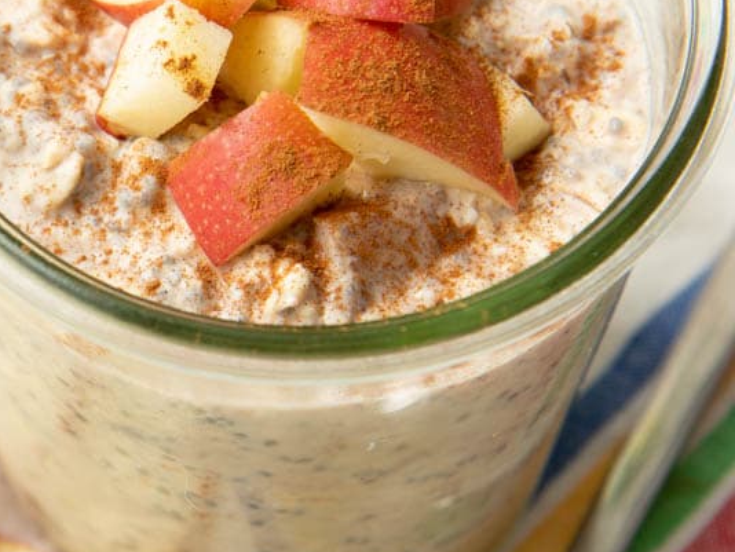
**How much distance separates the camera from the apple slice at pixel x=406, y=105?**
around 14 in

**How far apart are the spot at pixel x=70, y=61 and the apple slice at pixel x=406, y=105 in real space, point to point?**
around 2 in

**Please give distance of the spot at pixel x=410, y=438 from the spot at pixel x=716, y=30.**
around 3 in

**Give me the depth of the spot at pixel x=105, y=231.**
around 14 in

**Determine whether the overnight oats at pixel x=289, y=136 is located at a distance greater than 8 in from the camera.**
yep

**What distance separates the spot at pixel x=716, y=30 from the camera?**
around 15 in

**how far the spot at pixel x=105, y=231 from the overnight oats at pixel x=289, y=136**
around 1 in

